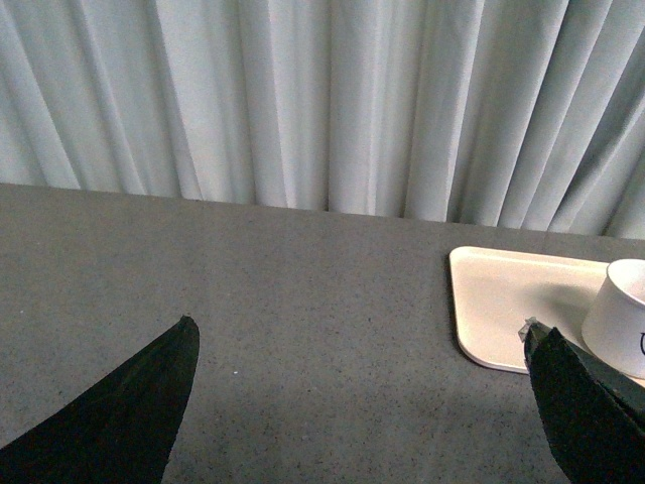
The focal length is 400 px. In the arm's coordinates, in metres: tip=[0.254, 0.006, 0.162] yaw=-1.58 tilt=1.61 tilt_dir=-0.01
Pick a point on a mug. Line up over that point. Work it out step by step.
Mug: pixel (615, 322)
Where the gripper would land: below the image
Offset right in the image ≈ 0.268 m
Offset up in the image ≈ 0.214 m
Image right, in the arm's axes = (cos(yaw), sin(yaw)) = (cos(-1.58), sin(-1.58)) = (-0.009, -1.000)
Image up, in the arm's axes = (-sin(yaw), cos(yaw)) = (1.000, -0.009)
Move = offset right × image right + offset up × image up = 0.268 × (-0.009, -1.000) + 0.214 × (1.000, -0.009) = (0.212, -0.270) m
New position = tip + move = (0.254, 0.006) + (0.212, -0.270) = (0.466, -0.264) m
Length of the move = √(0.212² + (-0.270)²) = 0.343 m
Lined up before moving (within 0.02 m)? 0.343 ≥ 0.02, so no
